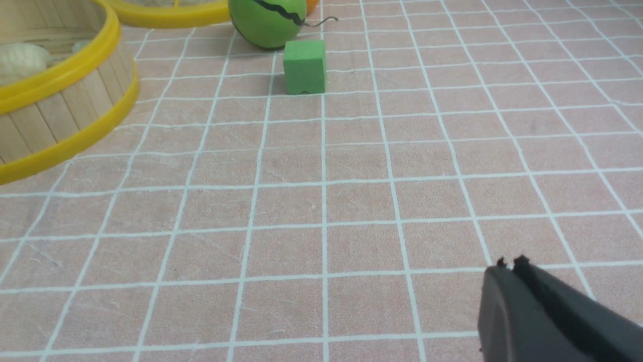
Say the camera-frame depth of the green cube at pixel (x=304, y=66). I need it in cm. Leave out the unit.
39.0

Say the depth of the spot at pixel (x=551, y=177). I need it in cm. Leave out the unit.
31.8

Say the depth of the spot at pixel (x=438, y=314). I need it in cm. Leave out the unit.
24.5

